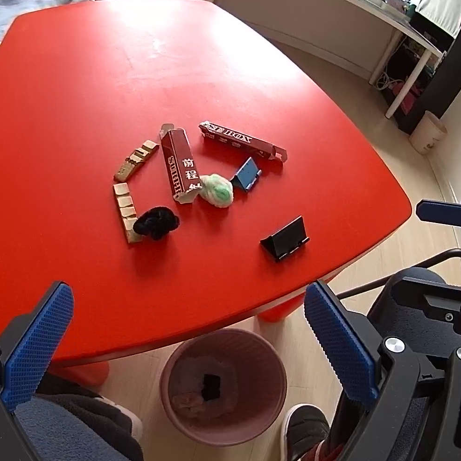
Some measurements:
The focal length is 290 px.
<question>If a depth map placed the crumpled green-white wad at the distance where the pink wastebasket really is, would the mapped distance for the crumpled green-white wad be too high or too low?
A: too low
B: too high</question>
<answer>B</answer>
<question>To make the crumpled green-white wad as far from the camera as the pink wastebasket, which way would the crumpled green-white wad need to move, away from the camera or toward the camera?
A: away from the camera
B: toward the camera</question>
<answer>A</answer>
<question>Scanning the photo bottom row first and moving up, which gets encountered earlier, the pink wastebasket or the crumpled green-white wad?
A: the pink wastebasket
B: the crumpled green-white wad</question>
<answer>A</answer>
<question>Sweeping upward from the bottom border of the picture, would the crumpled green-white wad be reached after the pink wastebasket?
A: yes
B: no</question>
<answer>A</answer>
